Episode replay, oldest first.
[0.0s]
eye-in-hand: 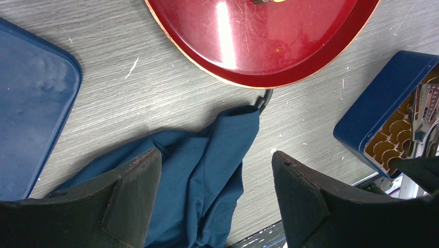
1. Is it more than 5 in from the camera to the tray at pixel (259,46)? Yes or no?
Yes.
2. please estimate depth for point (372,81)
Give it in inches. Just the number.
14.8
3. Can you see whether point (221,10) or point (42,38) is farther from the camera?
point (221,10)
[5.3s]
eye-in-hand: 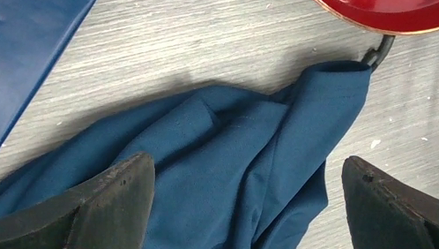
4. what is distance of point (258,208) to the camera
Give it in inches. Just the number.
12.1
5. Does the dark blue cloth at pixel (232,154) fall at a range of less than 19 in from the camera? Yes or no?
Yes.
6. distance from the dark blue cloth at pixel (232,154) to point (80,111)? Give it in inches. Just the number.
4.1
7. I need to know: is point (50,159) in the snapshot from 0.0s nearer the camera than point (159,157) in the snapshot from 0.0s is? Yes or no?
No.
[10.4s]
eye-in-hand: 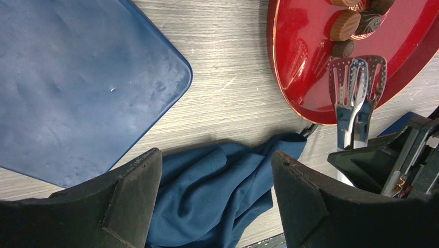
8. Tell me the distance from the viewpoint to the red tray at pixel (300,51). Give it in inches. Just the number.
10.4
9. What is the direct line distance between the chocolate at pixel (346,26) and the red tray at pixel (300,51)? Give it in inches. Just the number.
2.2
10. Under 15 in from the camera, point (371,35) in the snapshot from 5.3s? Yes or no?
Yes.
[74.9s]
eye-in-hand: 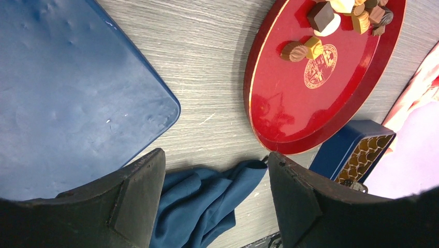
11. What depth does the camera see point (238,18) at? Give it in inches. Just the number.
9.4
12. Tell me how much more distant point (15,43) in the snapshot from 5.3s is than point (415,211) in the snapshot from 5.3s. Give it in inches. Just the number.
5.3
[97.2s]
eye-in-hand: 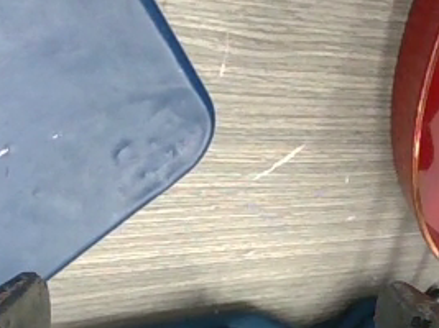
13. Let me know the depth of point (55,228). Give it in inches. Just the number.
9.8
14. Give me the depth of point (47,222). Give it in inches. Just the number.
9.7
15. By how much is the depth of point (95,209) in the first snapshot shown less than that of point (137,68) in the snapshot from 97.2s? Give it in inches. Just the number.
6.4
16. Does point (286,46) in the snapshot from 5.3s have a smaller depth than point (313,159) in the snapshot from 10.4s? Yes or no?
Yes.
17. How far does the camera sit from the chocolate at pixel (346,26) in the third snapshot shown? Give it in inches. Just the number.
9.9
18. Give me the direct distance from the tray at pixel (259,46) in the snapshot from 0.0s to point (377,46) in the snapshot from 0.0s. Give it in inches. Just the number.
8.5
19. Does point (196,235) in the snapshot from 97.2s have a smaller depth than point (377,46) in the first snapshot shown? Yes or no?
Yes.
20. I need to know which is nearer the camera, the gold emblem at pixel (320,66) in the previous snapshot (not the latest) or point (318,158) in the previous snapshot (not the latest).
gold emblem at pixel (320,66) in the previous snapshot (not the latest)
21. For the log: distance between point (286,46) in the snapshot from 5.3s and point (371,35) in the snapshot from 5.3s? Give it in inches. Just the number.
3.0
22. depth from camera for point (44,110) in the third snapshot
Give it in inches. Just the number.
7.4
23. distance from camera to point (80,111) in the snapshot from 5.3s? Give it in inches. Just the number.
10.2
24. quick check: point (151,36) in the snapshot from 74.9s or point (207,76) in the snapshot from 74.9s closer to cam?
point (151,36) in the snapshot from 74.9s
